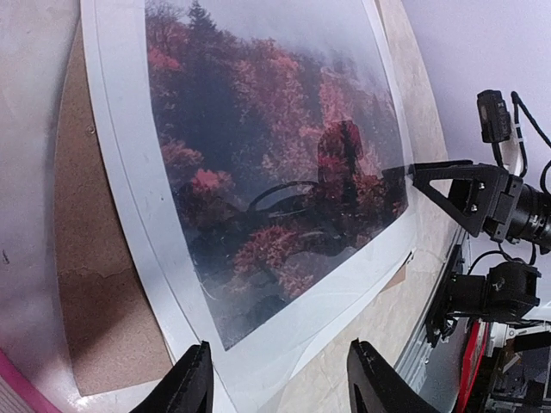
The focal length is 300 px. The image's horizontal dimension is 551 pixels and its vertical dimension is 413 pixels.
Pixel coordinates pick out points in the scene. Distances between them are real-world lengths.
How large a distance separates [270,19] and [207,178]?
119 millimetres

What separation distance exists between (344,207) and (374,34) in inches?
8.00

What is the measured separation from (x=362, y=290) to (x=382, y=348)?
97mm

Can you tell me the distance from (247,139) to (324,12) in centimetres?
15.1

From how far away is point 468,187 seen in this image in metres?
0.258

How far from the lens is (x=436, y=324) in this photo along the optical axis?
0.383 metres

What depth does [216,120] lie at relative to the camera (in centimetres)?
14.8

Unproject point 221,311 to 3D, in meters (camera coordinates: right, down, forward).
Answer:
(-0.028, 0.054, 0.148)

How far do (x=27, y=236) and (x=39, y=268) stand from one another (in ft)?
0.043

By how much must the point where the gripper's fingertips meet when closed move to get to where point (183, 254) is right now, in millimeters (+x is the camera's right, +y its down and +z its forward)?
(-44, -29, 41)

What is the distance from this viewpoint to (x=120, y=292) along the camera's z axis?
0.372ft

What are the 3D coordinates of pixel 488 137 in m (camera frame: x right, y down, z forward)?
(0.216, -0.071, 0.252)

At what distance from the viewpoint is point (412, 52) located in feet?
1.261

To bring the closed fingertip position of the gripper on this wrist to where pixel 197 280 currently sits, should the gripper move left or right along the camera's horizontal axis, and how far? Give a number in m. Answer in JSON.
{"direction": "left", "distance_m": 0.039}

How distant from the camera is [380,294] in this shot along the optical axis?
27.3 cm

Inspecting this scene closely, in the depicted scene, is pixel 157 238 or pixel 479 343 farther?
pixel 479 343

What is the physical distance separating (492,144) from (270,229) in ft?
0.833

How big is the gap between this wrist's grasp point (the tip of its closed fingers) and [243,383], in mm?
83

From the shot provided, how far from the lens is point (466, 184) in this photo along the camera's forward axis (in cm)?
26.3

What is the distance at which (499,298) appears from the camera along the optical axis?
0.347 metres

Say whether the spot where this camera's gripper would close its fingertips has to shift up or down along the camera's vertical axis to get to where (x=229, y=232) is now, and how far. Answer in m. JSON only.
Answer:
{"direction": "up", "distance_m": 0.038}

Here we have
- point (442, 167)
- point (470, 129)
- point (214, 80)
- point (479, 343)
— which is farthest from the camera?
point (479, 343)

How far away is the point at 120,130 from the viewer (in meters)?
0.114

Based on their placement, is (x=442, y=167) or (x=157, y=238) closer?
(x=157, y=238)

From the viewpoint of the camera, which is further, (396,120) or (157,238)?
(396,120)

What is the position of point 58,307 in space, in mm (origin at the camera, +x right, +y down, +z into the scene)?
(-86, 40, 94)

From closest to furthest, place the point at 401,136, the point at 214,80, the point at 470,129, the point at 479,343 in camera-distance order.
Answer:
1. the point at 214,80
2. the point at 401,136
3. the point at 470,129
4. the point at 479,343
